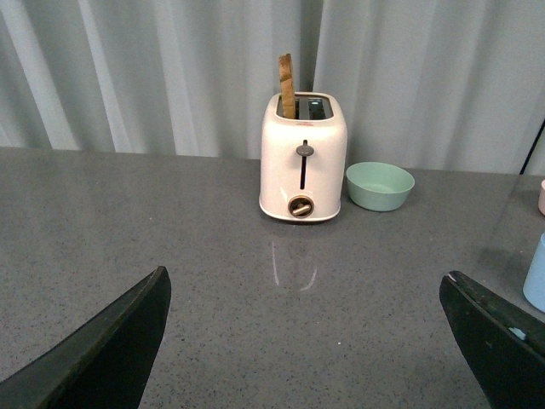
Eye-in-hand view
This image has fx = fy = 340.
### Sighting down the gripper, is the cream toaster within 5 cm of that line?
No

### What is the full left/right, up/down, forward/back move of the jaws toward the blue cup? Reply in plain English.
31.3 cm right, 21.8 cm down and 23.3 cm forward, gripper frame.

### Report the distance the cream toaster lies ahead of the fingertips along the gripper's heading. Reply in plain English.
36.3 cm forward.

